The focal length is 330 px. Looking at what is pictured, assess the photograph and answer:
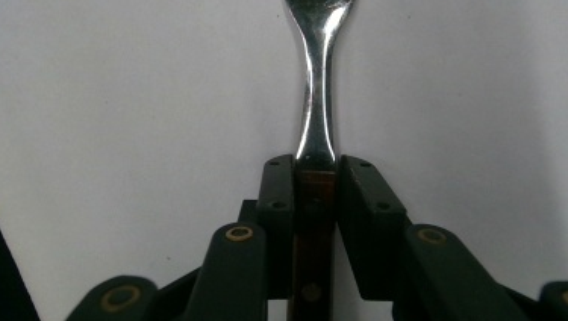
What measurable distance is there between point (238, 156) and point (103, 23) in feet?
0.196

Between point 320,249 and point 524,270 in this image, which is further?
point 524,270

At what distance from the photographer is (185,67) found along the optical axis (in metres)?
0.104

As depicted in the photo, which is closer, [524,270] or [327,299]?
[327,299]

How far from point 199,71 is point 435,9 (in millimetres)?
75

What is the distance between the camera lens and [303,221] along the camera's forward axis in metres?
0.085

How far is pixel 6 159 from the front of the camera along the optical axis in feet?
0.358

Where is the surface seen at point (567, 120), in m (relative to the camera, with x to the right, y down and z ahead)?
(0.089, -0.013, 0.102)

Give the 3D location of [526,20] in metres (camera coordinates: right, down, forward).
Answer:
(0.074, -0.043, 0.099)

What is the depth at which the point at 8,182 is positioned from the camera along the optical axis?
11.0 centimetres

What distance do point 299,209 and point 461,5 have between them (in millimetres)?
79

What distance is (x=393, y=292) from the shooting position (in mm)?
70

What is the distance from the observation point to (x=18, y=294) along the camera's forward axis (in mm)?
117

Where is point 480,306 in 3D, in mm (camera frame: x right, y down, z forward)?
(29, 21, 48)

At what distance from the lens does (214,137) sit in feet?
0.349

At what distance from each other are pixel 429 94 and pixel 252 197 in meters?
0.065

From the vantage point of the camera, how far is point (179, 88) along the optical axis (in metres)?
0.105

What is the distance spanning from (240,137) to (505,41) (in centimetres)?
8.7

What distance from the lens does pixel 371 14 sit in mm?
100

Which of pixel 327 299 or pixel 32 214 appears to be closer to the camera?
pixel 327 299

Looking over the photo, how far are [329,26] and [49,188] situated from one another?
0.341ft
